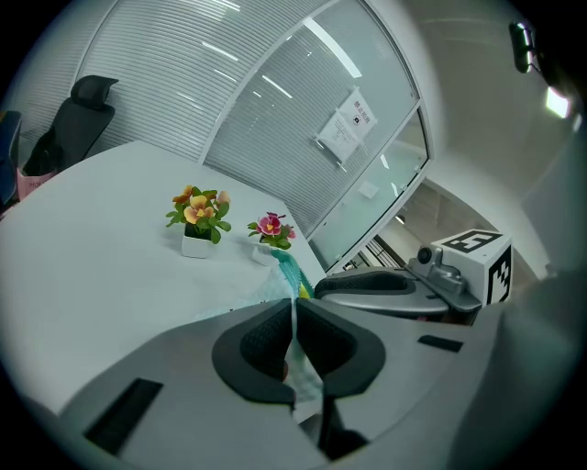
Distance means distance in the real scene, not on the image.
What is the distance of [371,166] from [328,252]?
4.787 ft

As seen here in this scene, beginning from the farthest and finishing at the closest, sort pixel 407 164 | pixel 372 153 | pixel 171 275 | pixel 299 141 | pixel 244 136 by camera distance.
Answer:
pixel 407 164, pixel 372 153, pixel 299 141, pixel 244 136, pixel 171 275

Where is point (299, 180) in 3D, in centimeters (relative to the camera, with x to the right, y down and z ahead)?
(5.0, -38.0, 97.1)

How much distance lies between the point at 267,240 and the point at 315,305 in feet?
0.83

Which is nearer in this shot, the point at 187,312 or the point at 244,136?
the point at 187,312

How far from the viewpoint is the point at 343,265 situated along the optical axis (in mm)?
2111

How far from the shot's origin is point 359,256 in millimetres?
2235

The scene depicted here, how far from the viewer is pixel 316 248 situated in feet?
7.78

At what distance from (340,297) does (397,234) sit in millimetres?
4047

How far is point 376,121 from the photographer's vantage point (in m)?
0.80

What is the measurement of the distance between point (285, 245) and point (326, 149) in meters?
0.85

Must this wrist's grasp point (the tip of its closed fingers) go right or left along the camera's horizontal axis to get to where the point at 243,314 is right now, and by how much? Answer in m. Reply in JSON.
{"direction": "left", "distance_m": 0.038}

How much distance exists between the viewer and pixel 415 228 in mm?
2806

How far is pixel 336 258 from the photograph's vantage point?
210.1 centimetres

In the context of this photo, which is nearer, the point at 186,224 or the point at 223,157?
the point at 186,224

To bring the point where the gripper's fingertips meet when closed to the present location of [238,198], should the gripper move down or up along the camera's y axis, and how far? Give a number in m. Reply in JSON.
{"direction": "up", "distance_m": 0.211}

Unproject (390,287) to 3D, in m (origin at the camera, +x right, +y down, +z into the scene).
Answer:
(0.101, 0.057, 0.121)

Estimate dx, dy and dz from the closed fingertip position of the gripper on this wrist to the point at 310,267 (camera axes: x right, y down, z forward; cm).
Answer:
(6.3, 8.7, 42.9)

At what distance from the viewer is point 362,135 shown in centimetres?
85.8

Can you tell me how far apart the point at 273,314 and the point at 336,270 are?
7.414ft

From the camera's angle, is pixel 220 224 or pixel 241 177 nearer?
pixel 220 224

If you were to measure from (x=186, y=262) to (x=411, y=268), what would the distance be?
38.1 cm

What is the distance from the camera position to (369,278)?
0.14 metres

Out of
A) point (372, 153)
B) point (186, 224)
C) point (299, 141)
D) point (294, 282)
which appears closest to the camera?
point (294, 282)

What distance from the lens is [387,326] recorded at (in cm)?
5.1

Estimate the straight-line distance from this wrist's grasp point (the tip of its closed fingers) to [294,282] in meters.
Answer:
0.02

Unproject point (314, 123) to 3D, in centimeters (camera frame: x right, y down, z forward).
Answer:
(13.5, -68.4, 73.1)
